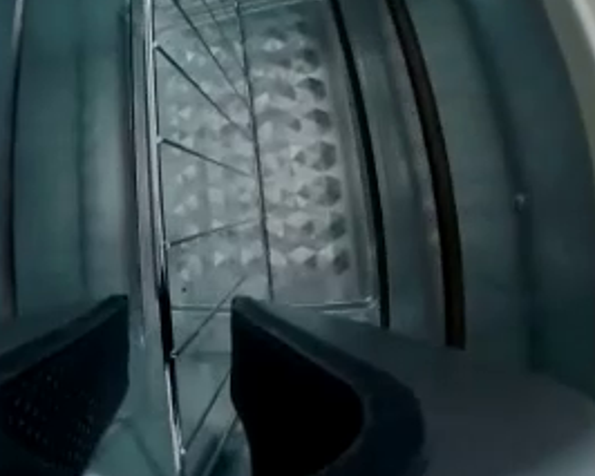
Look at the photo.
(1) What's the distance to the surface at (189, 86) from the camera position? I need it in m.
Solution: 0.290 meters
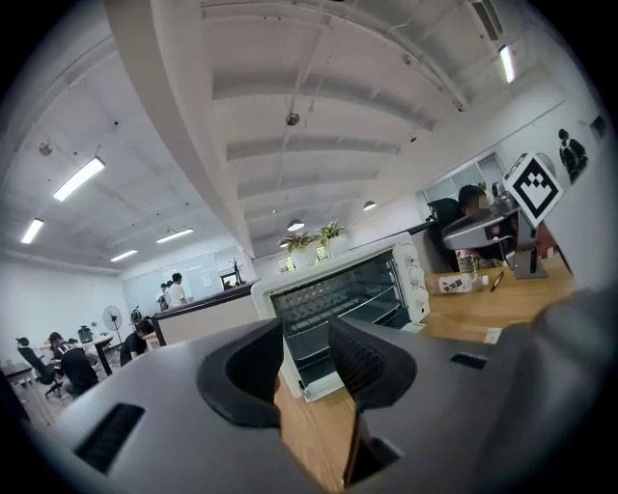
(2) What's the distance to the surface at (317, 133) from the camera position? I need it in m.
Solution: 2.804 meters
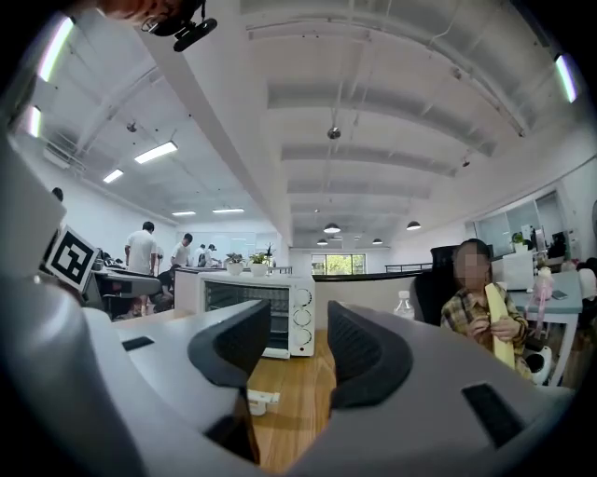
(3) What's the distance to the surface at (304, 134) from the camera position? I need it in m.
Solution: 2.615 meters
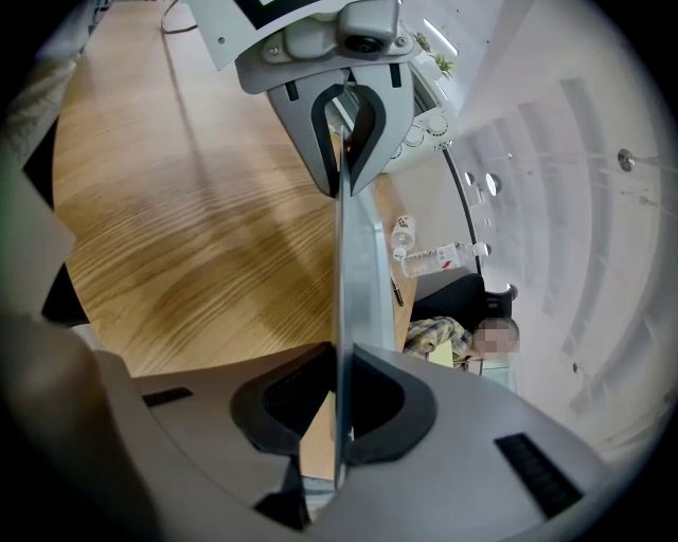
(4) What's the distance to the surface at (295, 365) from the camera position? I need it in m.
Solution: 0.070 meters
